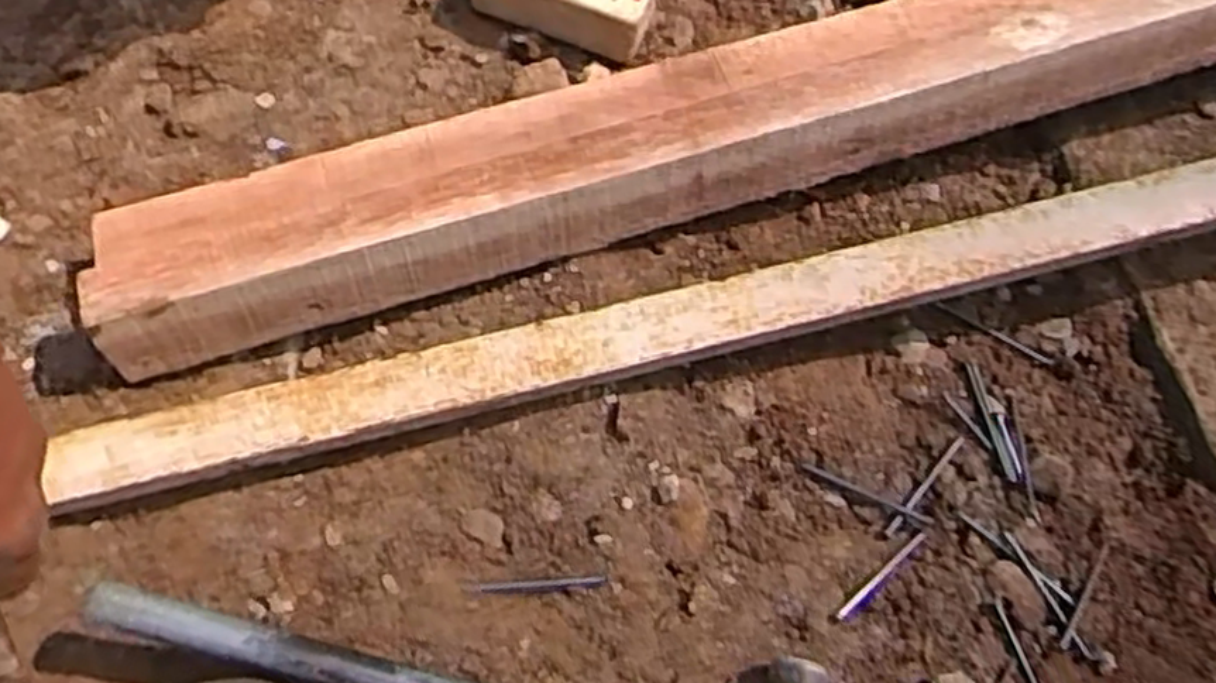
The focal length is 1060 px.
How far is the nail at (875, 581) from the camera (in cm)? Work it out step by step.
Edge pixels: (838, 620), (925, 533)
Actual span ≈ 6.5 cm
Span in pixels = √((925 - 838)² + (620 - 533)²) = 123 px
Depth = focal length × actual span / span in pixels = 1060 × 6.5 / 123 = 56.0 cm
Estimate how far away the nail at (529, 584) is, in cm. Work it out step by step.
Edge pixels: (470, 589), (606, 581)
Actual span ≈ 6.9 cm
Span in pixels = √((606 - 470)² + (589 - 581)²) = 136 px
Depth = focal length × actual span / span in pixels = 1060 × 6.9 / 136 = 53.8 cm
